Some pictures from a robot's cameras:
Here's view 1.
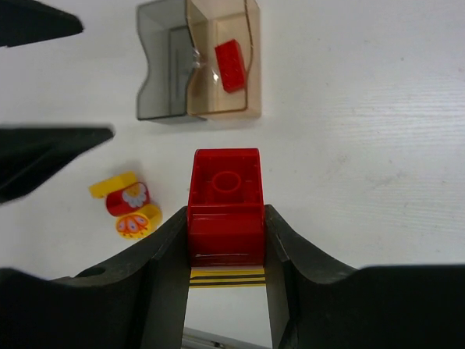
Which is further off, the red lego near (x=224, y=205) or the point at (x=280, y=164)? the point at (x=280, y=164)
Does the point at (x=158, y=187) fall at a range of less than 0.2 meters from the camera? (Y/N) N
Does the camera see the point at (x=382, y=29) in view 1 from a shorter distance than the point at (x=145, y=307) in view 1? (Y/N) N
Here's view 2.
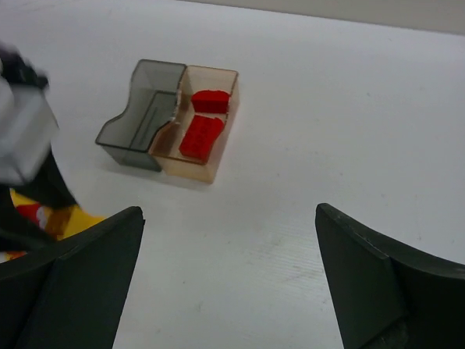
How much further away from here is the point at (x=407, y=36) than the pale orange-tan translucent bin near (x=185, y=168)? 0.120 meters
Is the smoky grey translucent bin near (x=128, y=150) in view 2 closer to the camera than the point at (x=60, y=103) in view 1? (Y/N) Y
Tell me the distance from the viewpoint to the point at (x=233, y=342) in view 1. 0.433 meters
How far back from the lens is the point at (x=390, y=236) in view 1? 0.355 meters
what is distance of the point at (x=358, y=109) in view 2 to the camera 0.468 meters
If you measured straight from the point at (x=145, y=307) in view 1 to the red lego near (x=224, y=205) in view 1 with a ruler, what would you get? 0.061 meters
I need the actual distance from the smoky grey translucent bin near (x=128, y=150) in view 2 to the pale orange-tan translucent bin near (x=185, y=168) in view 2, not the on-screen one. 0.076 meters
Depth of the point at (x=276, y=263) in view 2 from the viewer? 0.379 meters
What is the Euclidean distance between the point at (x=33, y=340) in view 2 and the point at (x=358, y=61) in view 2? 0.560 meters
